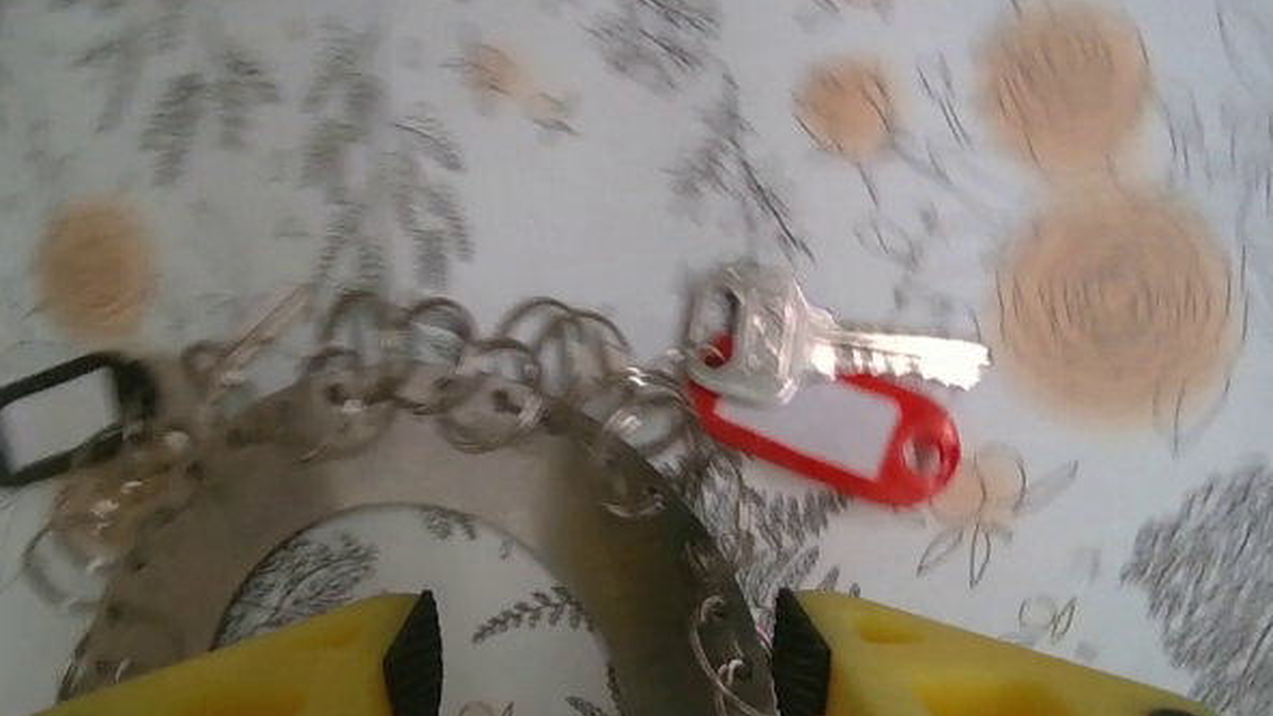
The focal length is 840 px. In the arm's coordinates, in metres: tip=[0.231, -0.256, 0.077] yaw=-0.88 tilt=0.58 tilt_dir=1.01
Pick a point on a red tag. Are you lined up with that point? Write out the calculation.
Red tag: at (889, 441)
Where the gripper would land: (675, 540)
Gap right in the image ≈ 0.038 m
Gap up in the image ≈ 0.018 m
Image right, in the arm's axes = (cos(yaw), sin(yaw)) = (cos(-0.88), sin(-0.88)) = (0.637, -0.771)
Image up, in the arm's axes = (-sin(yaw), cos(yaw)) = (0.771, 0.637)
Move = gap right · image right + gap up · image up = 0.038 · (0.637, -0.771) + 0.018 · (0.771, 0.637) = (0.038, -0.018) m
Target = tip + move = (0.231, -0.256) + (0.038, -0.018) = (0.269, -0.274) m
Length of the move = √(0.038² + (-0.018)²) = 0.042 m
Lined up (within 0.02 m)? 0.042 ≥ 0.02, so no
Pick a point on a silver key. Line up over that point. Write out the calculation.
Silver key: at (788, 342)
Where the gripper would land: (675, 540)
Gap right in the image ≈ 0.022 m
Gap up in the image ≈ 0.036 m
Image right, in the arm's axes = (cos(yaw), sin(yaw)) = (cos(-0.88), sin(-0.88)) = (0.637, -0.771)
Image up, in the arm's axes = (-sin(yaw), cos(yaw)) = (0.771, 0.637)
Move = gap right · image right + gap up · image up = 0.022 · (0.637, -0.771) + 0.036 · (0.771, 0.637) = (0.042, 0.006) m
Target = tip + move = (0.231, -0.256) + (0.042, 0.006) = (0.273, -0.250) m
Length of the move = √(0.042² + 0.006²) = 0.042 m
Lined up to begin with (within 0.02 m)? 0.042 ≥ 0.02, so no
